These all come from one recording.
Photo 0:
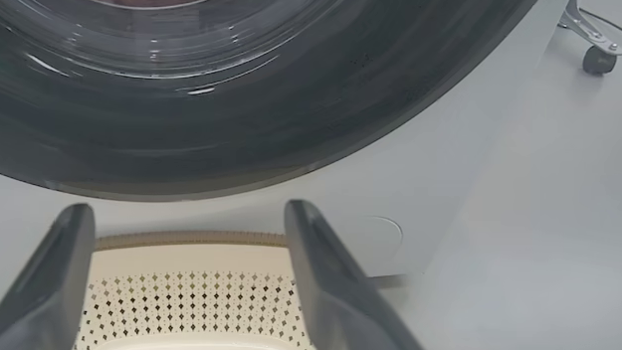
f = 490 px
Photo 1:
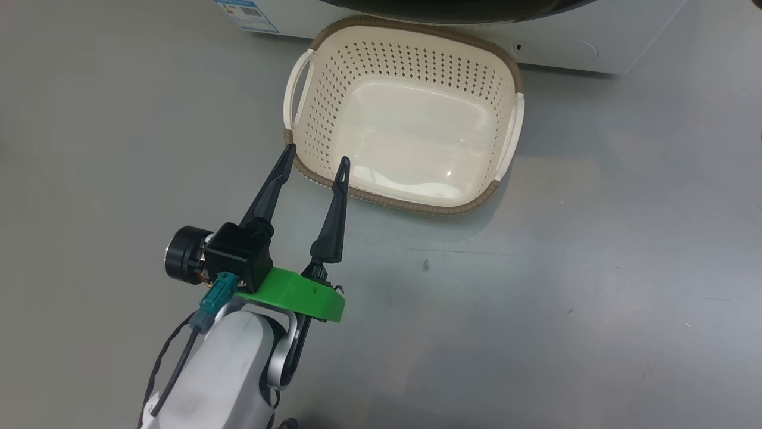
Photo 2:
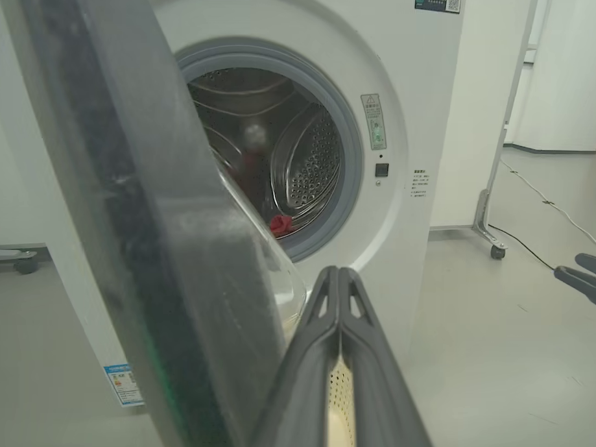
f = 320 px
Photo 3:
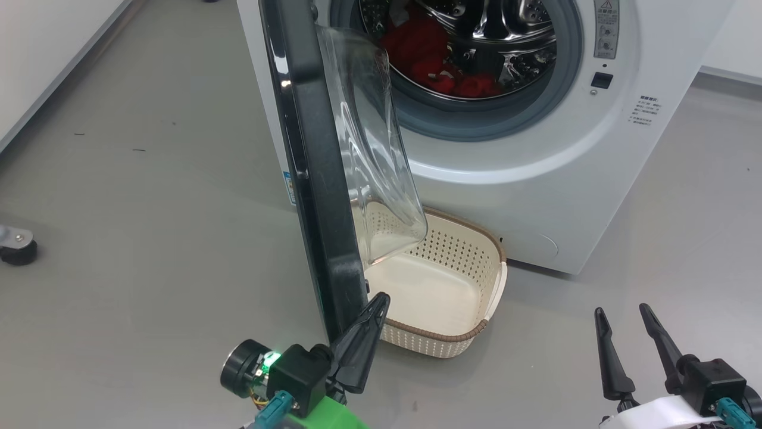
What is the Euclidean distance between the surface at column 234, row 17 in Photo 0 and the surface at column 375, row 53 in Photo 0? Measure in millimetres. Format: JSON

{"value_mm": 92}

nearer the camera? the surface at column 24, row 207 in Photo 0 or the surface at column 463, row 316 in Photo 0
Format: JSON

{"value": "surface at column 24, row 207 in Photo 0"}

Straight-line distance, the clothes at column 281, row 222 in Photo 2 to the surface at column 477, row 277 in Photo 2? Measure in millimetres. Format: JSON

{"value_mm": 837}

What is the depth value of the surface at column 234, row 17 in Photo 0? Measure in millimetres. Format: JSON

{"value_mm": 314}

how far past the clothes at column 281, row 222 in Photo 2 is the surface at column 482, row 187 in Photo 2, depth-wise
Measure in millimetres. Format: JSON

{"value_mm": 537}

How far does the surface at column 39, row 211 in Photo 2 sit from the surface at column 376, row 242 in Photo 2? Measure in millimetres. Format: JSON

{"value_mm": 465}

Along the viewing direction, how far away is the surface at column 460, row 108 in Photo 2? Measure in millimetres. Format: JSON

{"value_mm": 973}

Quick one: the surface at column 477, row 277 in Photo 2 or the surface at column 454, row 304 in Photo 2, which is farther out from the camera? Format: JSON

{"value": "surface at column 477, row 277 in Photo 2"}

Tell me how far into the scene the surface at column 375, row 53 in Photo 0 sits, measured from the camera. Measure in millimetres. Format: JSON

{"value_mm": 325}

